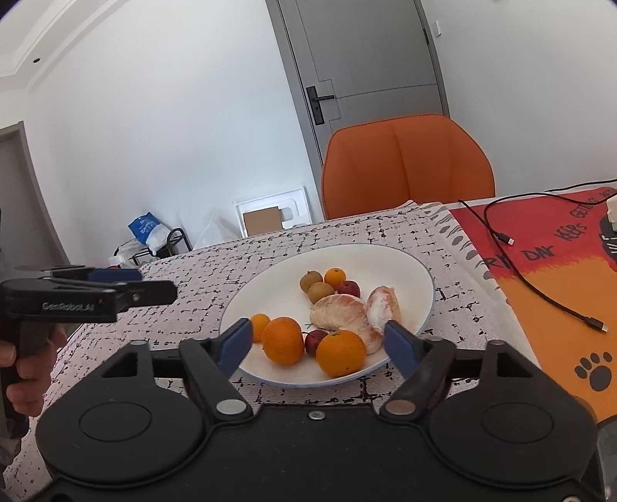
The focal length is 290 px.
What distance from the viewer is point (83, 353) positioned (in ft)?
1.059

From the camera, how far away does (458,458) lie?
1.49 inches

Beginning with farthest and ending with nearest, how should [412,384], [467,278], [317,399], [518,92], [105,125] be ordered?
[105,125] → [518,92] → [467,278] → [317,399] → [412,384]

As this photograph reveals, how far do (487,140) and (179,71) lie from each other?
183.1 cm

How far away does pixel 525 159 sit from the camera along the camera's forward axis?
810 mm

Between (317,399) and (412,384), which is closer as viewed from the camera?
(412,384)

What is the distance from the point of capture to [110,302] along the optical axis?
5.80 inches

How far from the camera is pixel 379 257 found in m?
0.319

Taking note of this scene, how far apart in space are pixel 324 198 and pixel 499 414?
67.5 centimetres

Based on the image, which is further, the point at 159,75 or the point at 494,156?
the point at 159,75

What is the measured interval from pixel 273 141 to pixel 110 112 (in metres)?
1.344

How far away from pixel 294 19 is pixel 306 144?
0.804 m

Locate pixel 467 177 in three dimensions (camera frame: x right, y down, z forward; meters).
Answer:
(0.404, -0.209, 0.678)

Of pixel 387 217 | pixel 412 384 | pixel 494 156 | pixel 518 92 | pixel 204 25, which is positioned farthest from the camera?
pixel 204 25

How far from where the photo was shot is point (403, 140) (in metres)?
0.741

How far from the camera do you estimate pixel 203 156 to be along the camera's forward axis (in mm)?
1697

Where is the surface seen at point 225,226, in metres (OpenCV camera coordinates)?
(-0.626, -0.197, 1.891)

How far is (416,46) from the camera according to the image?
1.277m

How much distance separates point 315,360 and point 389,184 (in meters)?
0.616

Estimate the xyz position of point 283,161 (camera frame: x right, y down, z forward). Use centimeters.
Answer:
(-20.2, -56.3, 168.1)

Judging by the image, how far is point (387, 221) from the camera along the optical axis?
1.535 ft

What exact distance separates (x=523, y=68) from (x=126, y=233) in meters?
2.666

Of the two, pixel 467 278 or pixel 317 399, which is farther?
pixel 467 278
